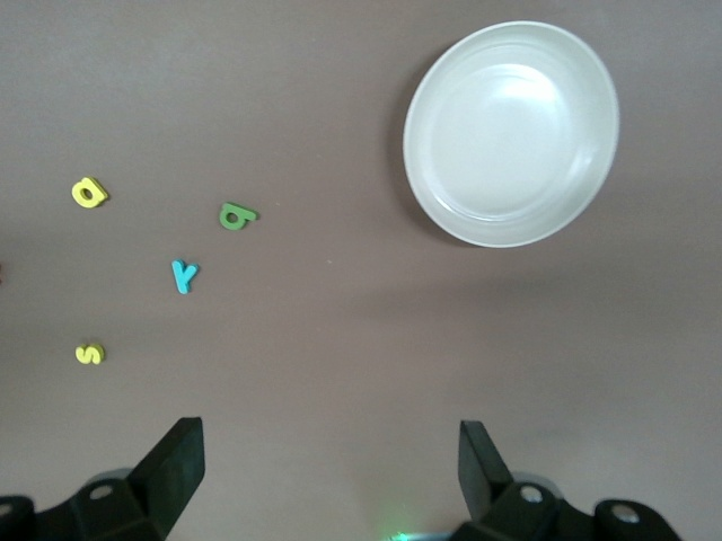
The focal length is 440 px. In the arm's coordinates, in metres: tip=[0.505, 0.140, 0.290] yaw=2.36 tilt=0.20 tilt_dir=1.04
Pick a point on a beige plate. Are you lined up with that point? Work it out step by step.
Beige plate: pixel (510, 134)
Where the gripper would land: (335, 243)
Offset right in the image ≈ 0.167 m
Offset up in the image ≈ 0.105 m
Image right, in the arm's axes = (cos(yaw), sin(yaw)) = (cos(2.36), sin(2.36)) = (-0.710, 0.704)
Image up, in the arm's axes = (-sin(yaw), cos(yaw)) = (-0.704, -0.710)
Move = offset right · image right + offset up · image up = 0.167 · (-0.710, 0.704) + 0.105 · (-0.704, -0.710) = (-0.192, 0.043) m
Target = tip + move = (0.505, 0.140) + (-0.192, 0.043) = (0.313, 0.183) m
Distance to move = √((-0.192)² + 0.043²) = 0.197 m
Lined up (within 0.02 m)? 0.197 ≥ 0.02, so no
